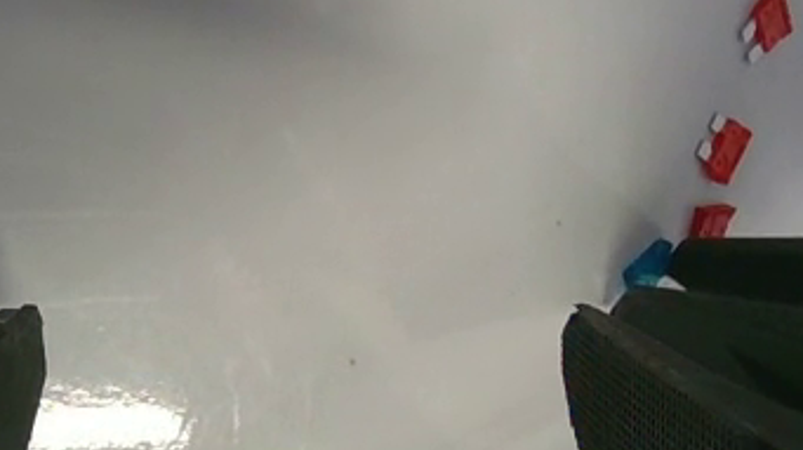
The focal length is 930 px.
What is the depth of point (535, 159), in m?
0.235
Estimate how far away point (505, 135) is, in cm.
22.4
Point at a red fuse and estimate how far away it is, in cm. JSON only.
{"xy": [721, 154], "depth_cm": 28.7}
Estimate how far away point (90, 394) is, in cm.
17.4
